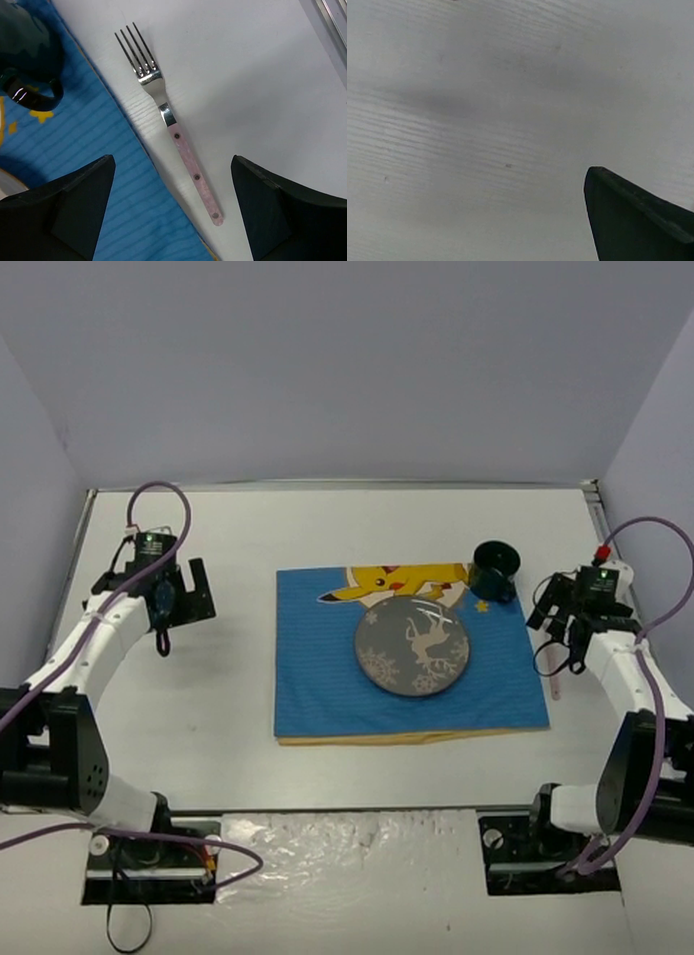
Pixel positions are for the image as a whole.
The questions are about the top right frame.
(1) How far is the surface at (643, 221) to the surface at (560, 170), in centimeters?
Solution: 15.2
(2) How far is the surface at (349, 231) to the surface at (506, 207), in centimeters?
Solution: 10.0
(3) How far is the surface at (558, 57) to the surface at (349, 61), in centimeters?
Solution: 11.7
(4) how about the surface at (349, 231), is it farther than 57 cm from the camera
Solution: nope
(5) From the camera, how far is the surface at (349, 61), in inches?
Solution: 8.7
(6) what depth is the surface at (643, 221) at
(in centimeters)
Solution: 10.1
